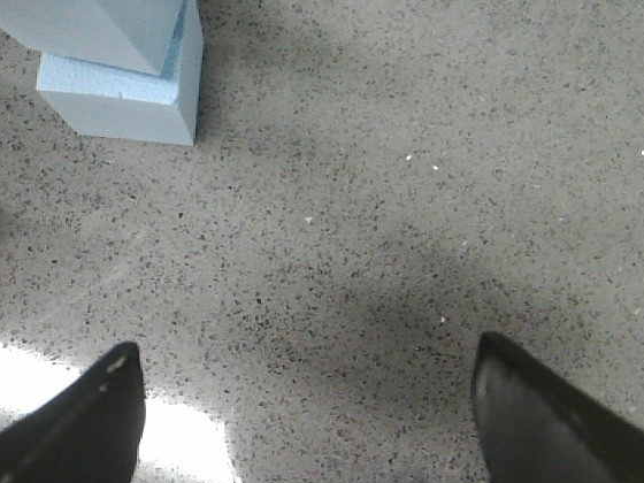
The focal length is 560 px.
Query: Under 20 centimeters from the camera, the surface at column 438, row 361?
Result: No.
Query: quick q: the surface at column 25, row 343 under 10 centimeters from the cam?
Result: No.
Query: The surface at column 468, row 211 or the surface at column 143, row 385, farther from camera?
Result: The surface at column 468, row 211.
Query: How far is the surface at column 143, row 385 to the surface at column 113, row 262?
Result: About 19.8 centimeters.
